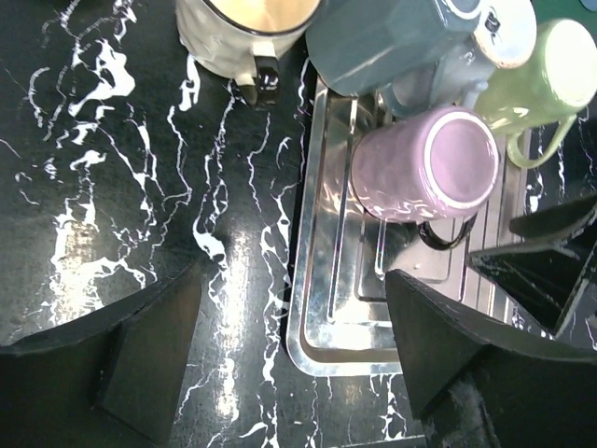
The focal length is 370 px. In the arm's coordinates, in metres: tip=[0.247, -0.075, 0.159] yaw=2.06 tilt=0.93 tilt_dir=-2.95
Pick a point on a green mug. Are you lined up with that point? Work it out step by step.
Green mug: at (542, 92)
Going straight down, the gripper lands at: (227, 252)
Offset right in the image ≈ 0.241 m
Offset up in the image ≈ 0.133 m
Image right, in the arm's axes = (cos(yaw), sin(yaw)) = (cos(2.06), sin(2.06)) = (-0.470, 0.883)
Image up, in the arm's axes = (-sin(yaw), cos(yaw)) = (-0.883, -0.470)
Move = offset right * image right + offset up * image up = 0.241 * (-0.470, 0.883) + 0.133 * (-0.883, -0.470) = (-0.231, 0.150) m
New position = tip + move = (0.247, -0.075) + (-0.231, 0.150) = (0.016, 0.075) m
Length of the move = sqrt((-0.231)^2 + 0.150^2) = 0.275 m
Lined up (within 0.02 m)? 0.275 >= 0.02, so no
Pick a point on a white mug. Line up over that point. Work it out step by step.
White mug: at (237, 37)
Going straight down, the gripper lands at: (227, 252)
Offset right in the image ≈ -0.010 m (as if seen from straight overhead; perspective puts the point's pixel right of the landing spot)
Offset up in the image ≈ 0.132 m
Image right, in the arm's axes = (cos(yaw), sin(yaw)) = (cos(2.06), sin(2.06)) = (-0.470, 0.883)
Image up, in the arm's axes = (-sin(yaw), cos(yaw)) = (-0.883, -0.470)
Move = offset right * image right + offset up * image up = -0.010 * (-0.470, 0.883) + 0.132 * (-0.883, -0.470) = (-0.112, -0.071) m
New position = tip + move = (0.247, -0.075) + (-0.112, -0.071) = (0.135, -0.146) m
Length of the move = sqrt((-0.112)^2 + (-0.071)^2) = 0.133 m
Lined up before moving (within 0.02 m)? 0.133 >= 0.02, so no
